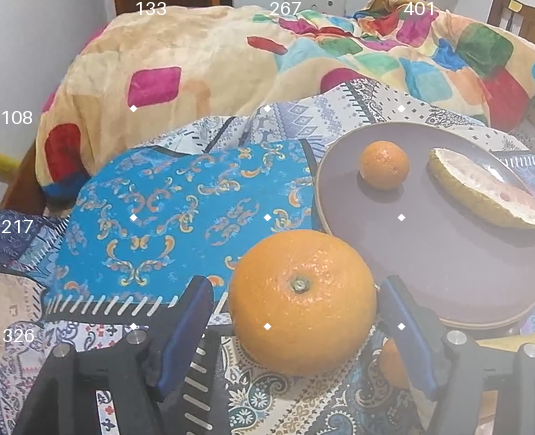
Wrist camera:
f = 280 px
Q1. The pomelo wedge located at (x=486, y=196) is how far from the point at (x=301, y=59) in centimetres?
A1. 34.0 centimeters

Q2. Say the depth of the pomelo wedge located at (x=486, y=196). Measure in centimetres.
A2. 15.6 centimeters

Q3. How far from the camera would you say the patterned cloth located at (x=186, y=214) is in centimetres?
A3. 19.5 centimeters

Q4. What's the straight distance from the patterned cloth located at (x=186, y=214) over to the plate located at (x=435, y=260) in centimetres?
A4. 17.0 centimeters

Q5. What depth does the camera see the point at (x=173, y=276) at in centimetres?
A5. 16.5 centimeters

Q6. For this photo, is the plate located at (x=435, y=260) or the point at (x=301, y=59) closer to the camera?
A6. The plate located at (x=435, y=260)

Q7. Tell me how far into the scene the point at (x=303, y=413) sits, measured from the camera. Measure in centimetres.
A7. 11.2 centimeters

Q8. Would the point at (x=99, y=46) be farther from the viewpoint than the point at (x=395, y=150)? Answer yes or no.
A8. Yes

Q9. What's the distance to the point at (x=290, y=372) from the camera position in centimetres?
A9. 10.3 centimeters

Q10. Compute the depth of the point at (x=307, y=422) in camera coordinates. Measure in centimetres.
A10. 10.8 centimeters

